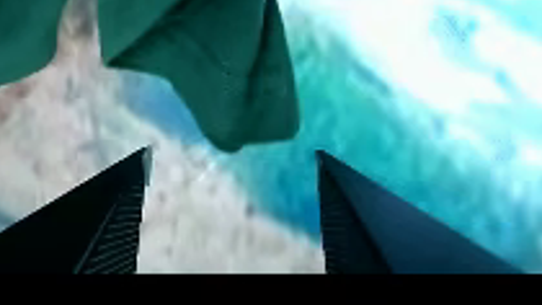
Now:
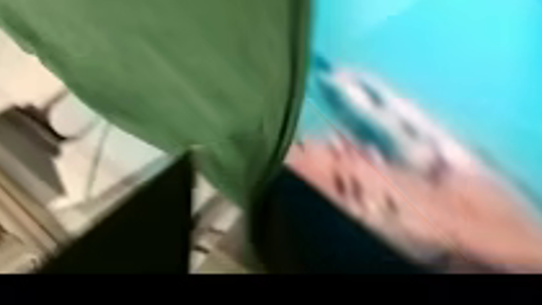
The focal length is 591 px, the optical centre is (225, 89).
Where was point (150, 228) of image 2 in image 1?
on the gripper
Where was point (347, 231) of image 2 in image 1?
on the gripper
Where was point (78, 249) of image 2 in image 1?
on the gripper
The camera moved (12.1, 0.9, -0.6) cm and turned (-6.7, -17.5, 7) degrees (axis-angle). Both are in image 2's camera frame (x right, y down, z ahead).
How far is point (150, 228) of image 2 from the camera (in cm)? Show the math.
Same point in image 1: it moves with the camera, so can't triangulate
Estimated depth: about 13.9 cm
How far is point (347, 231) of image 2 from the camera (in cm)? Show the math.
Same point in image 1: it moves with the camera, so can't triangulate
Estimated depth: about 14.2 cm
